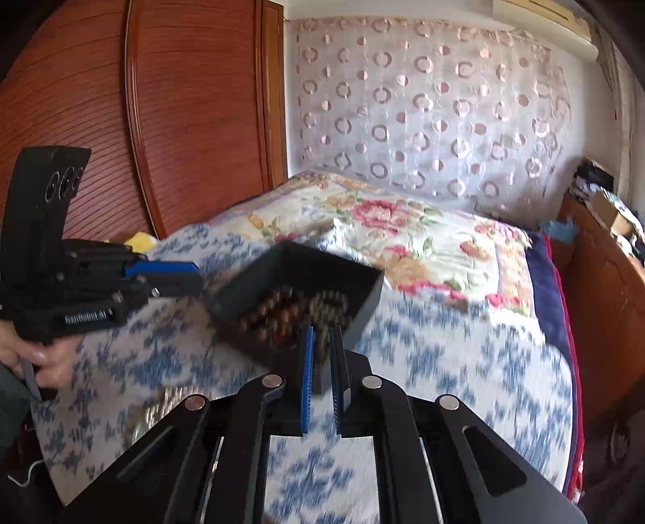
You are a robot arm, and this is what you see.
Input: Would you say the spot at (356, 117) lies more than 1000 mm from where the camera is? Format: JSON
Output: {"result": true}
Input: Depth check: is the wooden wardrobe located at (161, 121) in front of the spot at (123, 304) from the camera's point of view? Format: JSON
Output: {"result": false}
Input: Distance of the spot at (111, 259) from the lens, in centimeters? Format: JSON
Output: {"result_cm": 13.9}
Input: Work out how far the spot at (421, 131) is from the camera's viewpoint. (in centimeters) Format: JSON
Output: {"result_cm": 155.1}
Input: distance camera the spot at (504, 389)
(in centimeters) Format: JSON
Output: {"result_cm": 17.7}
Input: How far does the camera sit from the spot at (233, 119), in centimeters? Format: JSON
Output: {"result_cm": 96.5}
